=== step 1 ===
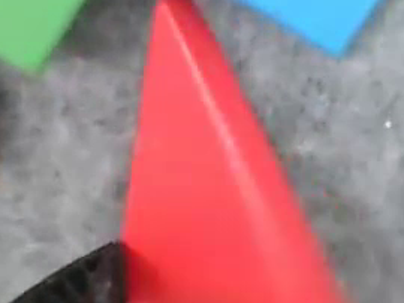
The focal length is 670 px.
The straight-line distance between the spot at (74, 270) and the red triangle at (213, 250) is 23 mm.
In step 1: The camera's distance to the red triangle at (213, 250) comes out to 106 mm.
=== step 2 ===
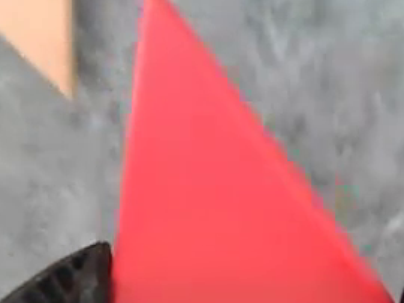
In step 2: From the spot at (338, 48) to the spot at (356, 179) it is 34 mm.
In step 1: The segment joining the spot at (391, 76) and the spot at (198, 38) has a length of 31 mm.
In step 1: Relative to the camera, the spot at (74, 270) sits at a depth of 109 mm.
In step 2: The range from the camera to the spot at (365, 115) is 159 mm.
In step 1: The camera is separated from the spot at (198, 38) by 100 mm.
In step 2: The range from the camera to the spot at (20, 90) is 155 mm.
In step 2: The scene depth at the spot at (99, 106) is 157 mm.
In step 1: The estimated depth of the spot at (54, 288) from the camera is 105 mm.
